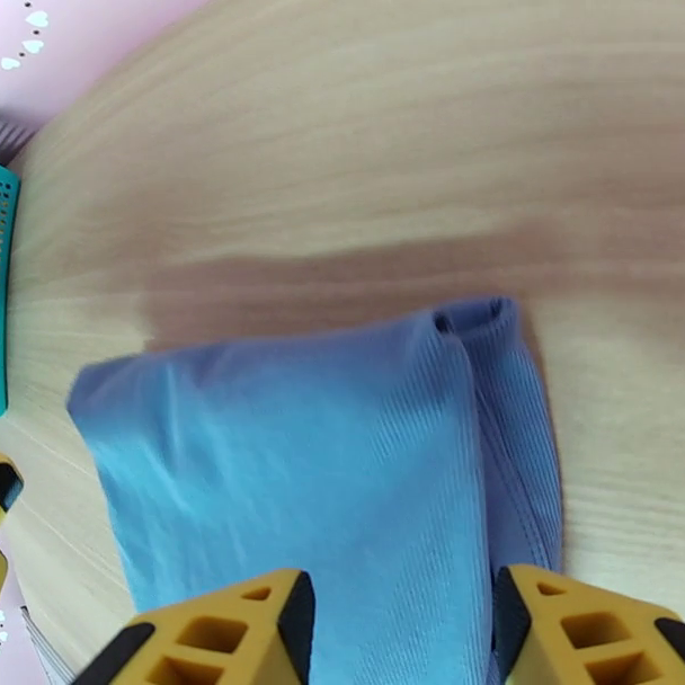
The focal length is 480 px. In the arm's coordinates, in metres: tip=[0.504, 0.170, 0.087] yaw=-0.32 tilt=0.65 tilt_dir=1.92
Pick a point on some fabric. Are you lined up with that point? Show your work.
Fabric: at (380, 460)
Going straight down, the gripper lands at: (464, 533)
Offset right in the picture ≈ -0.025 m
Offset up in the picture ≈ 0.020 m
Picture right, in the arm's axes = (cos(yaw), sin(yaw)) = (cos(-0.32), sin(-0.32)) = (0.949, -0.315)
Picture up, in the arm's axes = (-sin(yaw), cos(yaw)) = (0.315, 0.949)
Move = offset right × picture right + offset up × picture up = -0.025 × (0.949, -0.315) + 0.020 × (0.315, 0.949) = (-0.017, 0.027) m
New position = tip + move = (0.504, 0.170) + (-0.017, 0.027) = (0.487, 0.197) m
Distance to move = √((-0.017)² + 0.027²) = 0.032 m
Lined up (within 0.02 m)? 0.032 ≥ 0.02, so no
